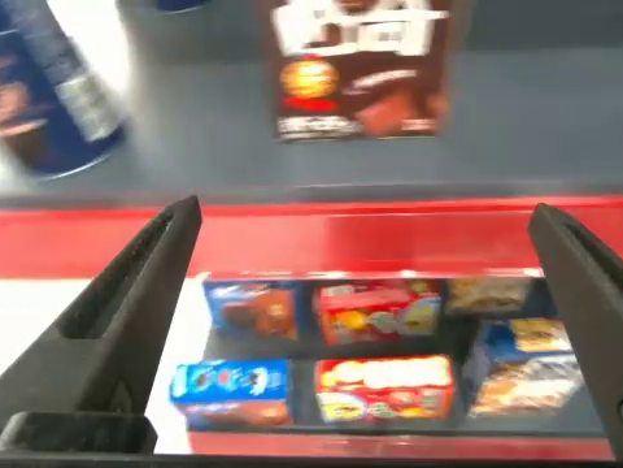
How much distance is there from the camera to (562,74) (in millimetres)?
258

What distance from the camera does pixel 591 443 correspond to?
0.460m

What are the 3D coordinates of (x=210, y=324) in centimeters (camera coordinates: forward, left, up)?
(60.7, 14.2, -12.8)

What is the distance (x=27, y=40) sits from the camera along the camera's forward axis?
0.646 ft

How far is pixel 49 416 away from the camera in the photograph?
0.064 meters

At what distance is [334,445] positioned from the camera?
49.9 centimetres

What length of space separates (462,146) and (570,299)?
139mm

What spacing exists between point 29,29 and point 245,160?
111 mm

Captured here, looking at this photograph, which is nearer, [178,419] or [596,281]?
[596,281]

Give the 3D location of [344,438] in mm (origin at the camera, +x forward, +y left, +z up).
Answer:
(496, -40, -242)

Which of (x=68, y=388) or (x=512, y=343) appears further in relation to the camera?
(x=512, y=343)

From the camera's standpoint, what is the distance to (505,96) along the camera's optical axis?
0.814 ft

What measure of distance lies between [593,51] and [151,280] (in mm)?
314

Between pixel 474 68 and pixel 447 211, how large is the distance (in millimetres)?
126

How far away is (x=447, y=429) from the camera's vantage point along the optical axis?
0.484 m

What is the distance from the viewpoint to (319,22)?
0.620 feet

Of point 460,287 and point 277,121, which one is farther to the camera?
point 460,287

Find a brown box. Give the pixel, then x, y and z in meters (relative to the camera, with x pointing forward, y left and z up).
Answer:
[357,72], at (0.205, -0.023, 0.078)
